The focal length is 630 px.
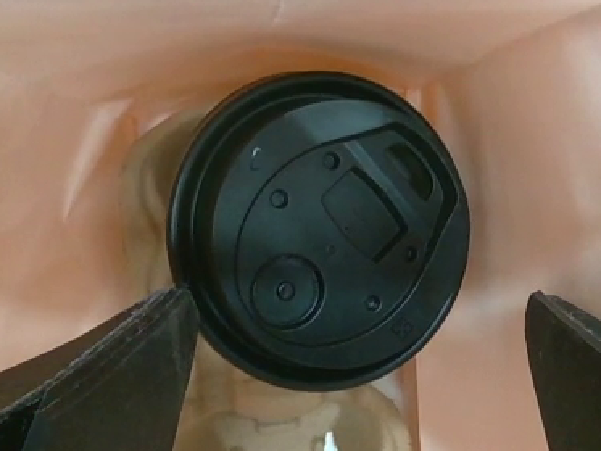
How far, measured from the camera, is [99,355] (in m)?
0.106

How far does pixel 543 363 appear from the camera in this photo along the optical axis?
13.0cm

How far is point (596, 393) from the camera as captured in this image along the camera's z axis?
100mm

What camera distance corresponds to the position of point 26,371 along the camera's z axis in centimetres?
10.0

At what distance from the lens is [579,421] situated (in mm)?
108

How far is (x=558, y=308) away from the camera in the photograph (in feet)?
0.410

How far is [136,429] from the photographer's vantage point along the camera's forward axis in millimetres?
115

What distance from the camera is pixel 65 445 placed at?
90 millimetres

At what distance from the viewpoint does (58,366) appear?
10.0 cm
